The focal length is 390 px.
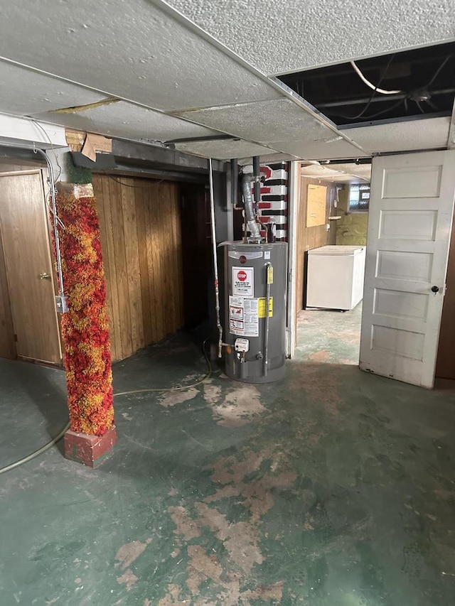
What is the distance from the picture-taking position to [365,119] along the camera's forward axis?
254 centimetres

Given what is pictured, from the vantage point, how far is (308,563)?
1760mm

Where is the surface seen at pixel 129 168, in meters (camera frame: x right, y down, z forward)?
(-0.79, -1.10, 3.19)

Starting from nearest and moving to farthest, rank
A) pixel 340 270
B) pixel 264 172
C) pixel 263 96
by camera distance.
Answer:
1. pixel 263 96
2. pixel 264 172
3. pixel 340 270

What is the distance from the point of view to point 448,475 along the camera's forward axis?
229 centimetres

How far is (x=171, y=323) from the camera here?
16.2 ft

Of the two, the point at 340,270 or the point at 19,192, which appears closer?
the point at 19,192

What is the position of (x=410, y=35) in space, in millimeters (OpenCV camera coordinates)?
(471, -690, 1009)

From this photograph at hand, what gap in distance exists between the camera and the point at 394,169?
322 centimetres

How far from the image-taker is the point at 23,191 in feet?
12.1

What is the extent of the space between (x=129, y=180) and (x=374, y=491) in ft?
11.4

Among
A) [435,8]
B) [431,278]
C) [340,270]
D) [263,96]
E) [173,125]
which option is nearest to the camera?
[435,8]

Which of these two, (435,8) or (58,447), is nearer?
(435,8)

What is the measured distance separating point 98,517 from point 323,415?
1703mm

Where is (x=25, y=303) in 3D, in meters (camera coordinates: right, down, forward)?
(-2.08, 0.00, 4.03)

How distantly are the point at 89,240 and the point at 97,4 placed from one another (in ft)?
5.24

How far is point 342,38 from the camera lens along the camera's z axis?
1.01 metres

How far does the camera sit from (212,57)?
1123 millimetres

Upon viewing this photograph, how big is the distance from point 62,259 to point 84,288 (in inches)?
8.3

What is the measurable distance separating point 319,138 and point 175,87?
135cm

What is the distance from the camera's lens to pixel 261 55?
43.9 inches

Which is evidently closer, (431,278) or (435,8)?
(435,8)

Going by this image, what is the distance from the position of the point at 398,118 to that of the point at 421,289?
62.5 inches
